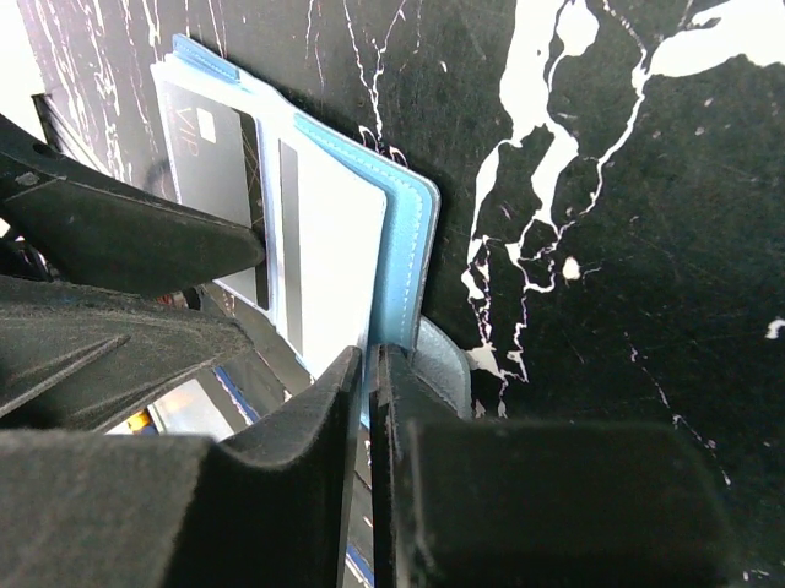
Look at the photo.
Q: State the lateral offset of the black VIP credit card with respect to the gripper tips. Answer in a sentence.
A: The lateral offset of the black VIP credit card from the gripper fingertips is 2.3 in left.
Q: Along the gripper's pointing direction, how far is the fingertip plane from the black VIP credit card? Answer in a sentence.
A: Along the gripper's pointing direction, the black VIP credit card lies ahead of the fingertips by 3.1 in.
